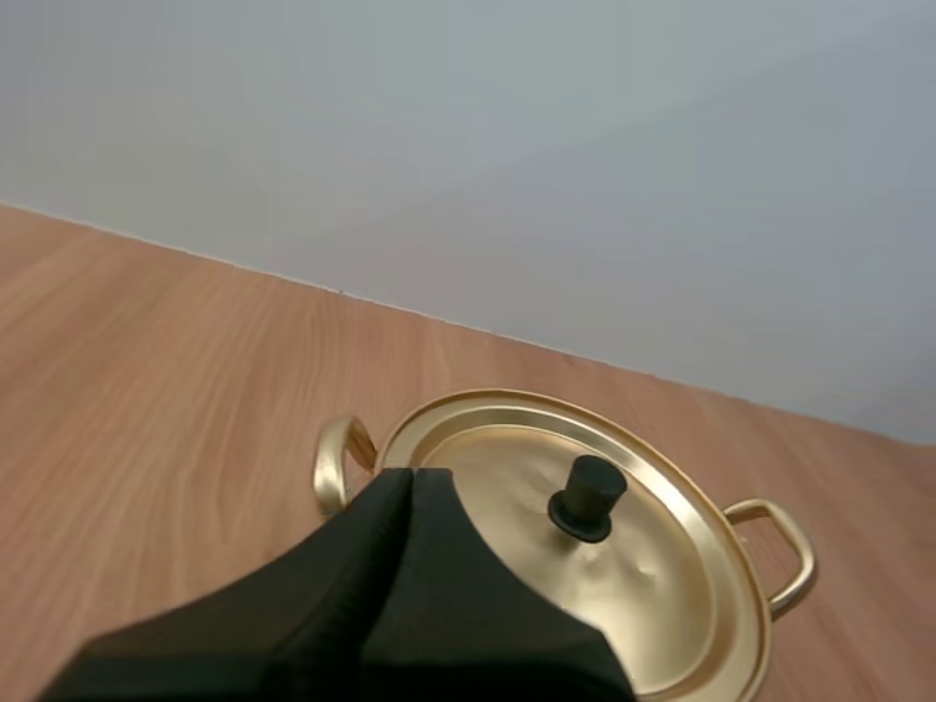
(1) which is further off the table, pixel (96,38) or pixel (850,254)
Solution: Pixel (850,254)
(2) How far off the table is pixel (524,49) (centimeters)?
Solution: About 22.5 cm
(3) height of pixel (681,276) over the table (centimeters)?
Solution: About 10.5 cm
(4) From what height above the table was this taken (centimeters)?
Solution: About 22.9 cm
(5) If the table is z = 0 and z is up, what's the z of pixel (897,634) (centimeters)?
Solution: About 0.0 cm
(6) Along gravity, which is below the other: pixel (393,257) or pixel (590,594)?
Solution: Pixel (393,257)
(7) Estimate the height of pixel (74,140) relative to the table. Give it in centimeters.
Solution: About 6.7 cm
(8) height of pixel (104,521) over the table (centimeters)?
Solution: About 0.0 cm
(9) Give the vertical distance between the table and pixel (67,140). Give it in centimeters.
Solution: About 6.5 cm
